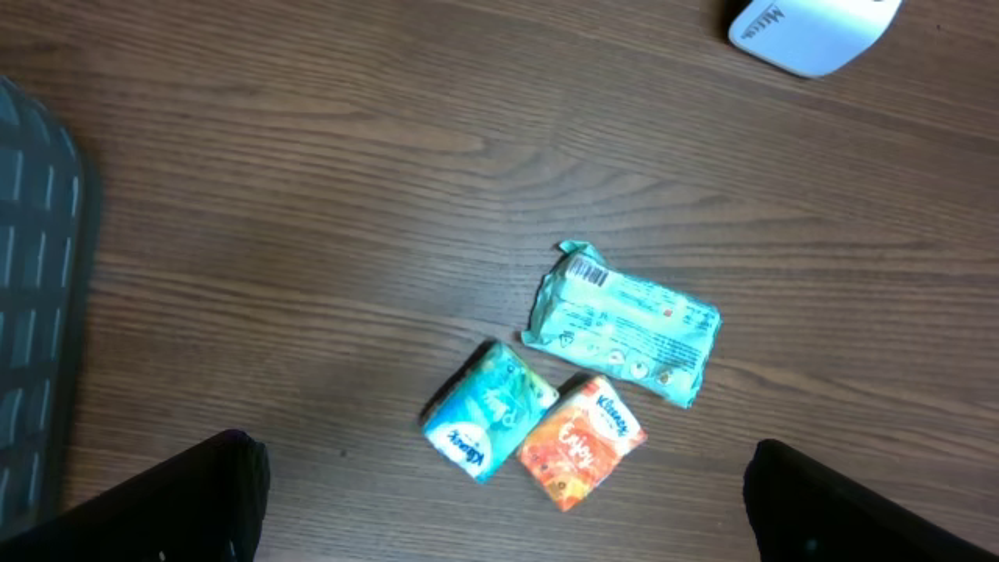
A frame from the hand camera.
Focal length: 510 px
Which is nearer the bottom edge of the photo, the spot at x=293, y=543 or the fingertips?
the spot at x=293, y=543
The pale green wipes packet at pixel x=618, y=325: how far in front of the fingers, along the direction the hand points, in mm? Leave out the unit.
213
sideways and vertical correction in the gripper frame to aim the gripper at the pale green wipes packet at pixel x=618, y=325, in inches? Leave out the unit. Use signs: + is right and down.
[+3.0, +3.9]
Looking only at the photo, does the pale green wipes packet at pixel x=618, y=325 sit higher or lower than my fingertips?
higher
